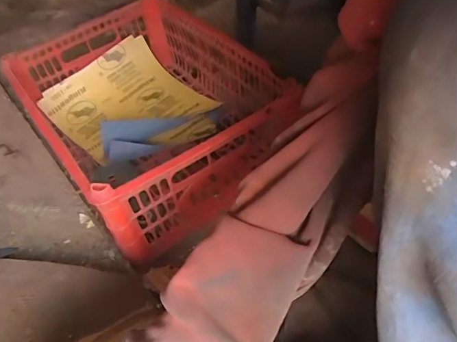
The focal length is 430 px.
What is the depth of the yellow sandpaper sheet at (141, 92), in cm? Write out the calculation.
Edges: (38, 102), (221, 105)
Real span: about 34.0 cm
Span in pixels = sqrt((221 - 38)^2 + (105 - 102)^2) = 183 px
Distance from the camera = focal length * real span / span in pixels = 430 * 34.0 / 183 = 79.9 cm
